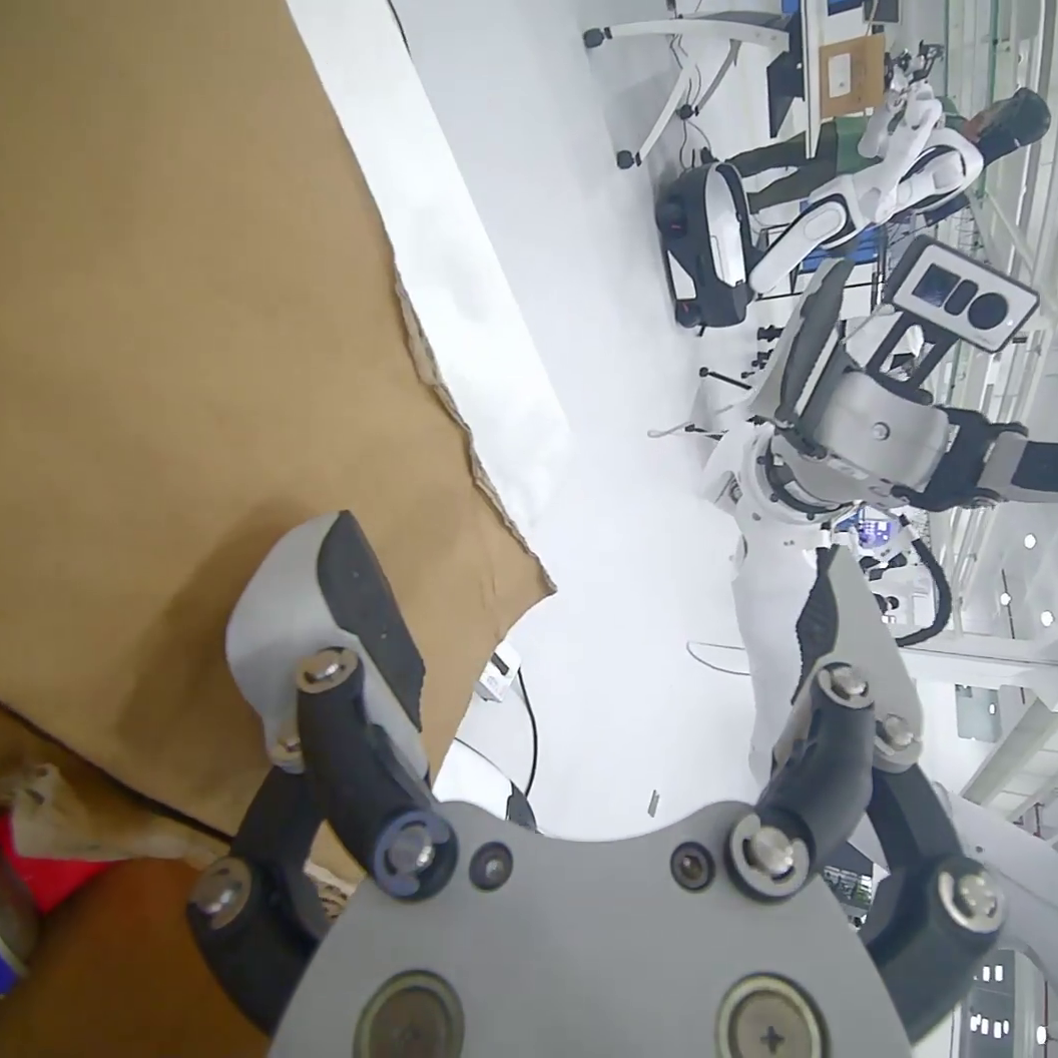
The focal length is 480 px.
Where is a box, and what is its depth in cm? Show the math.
Pixel: (852, 67)
Edges: (850, 39), (854, 112)
Size in the image = sqrt((854 - 850)^2 + (112 - 39)^2) = 73 px
Real size: about 23.1 cm
Depth = focal length * real size / size in the image = 480 * 23.1 / 73 = 151.9 cm
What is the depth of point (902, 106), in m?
1.56
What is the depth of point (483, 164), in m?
1.25
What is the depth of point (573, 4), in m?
1.53
